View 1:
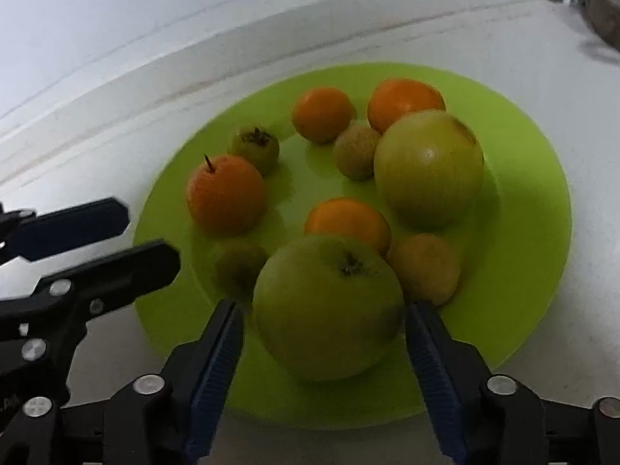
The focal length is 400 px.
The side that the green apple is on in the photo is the right.
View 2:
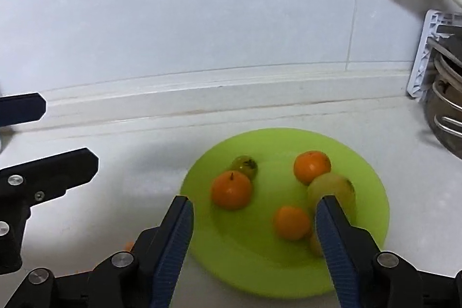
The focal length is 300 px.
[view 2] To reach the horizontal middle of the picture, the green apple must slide left.
